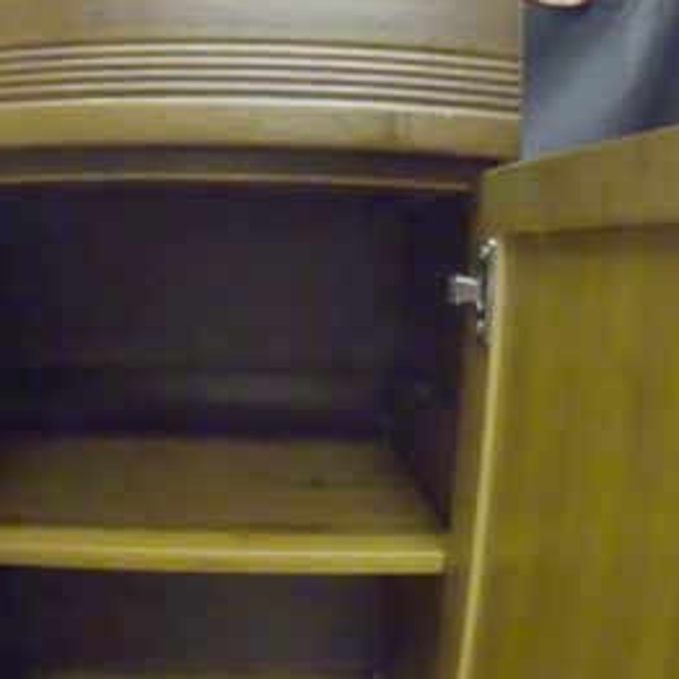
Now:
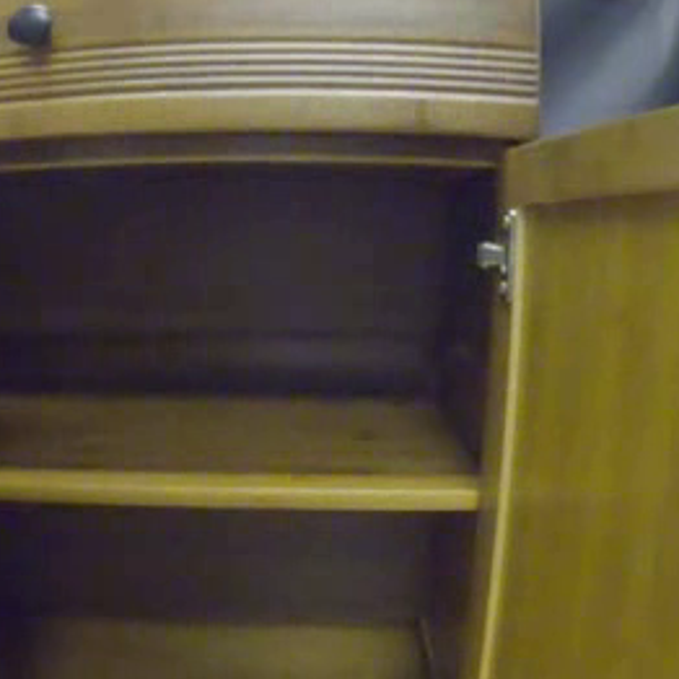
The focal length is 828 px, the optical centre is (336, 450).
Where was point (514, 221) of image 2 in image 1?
[493, 251]
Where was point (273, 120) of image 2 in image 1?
[223, 131]
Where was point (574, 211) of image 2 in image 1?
[570, 240]
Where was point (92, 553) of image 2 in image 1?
[23, 600]
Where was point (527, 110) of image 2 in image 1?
[507, 126]
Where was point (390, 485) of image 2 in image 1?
[351, 544]
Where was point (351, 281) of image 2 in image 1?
[300, 310]
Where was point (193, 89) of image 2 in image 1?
[133, 94]
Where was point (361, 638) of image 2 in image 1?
out of view
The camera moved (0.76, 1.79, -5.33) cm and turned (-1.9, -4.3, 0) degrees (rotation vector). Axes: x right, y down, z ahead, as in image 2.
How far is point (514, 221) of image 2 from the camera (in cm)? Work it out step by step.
Match in image 1: (493, 251)
Lens distortion: too large to triangulate
Depth ≈ 43.6 cm
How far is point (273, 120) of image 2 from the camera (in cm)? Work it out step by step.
Match in image 1: (223, 131)
Lens distortion: too large to triangulate
Depth ≈ 41.4 cm
